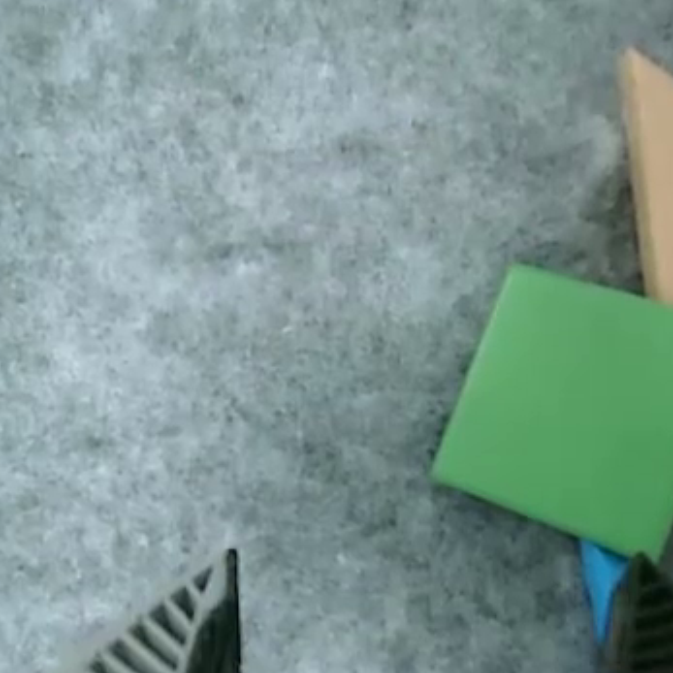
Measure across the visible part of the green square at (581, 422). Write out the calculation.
Physical size: about 3.4 cm
Edge pixels: (544, 521), (631, 295)
Size in the image = sqrt((631 - 544)^2 + (521 - 295)^2) = 242 px
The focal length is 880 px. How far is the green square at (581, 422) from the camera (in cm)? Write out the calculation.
Depth = focal length * physical size / size in the image = 880 * 3.4 / 242 = 12.4 cm
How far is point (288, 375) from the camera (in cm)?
14.1
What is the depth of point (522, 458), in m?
0.13
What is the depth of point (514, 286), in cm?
12.7
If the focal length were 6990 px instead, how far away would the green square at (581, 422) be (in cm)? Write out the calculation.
Depth = focal length * physical size / size in the image = 6990 * 3.4 / 242 = 98.2 cm
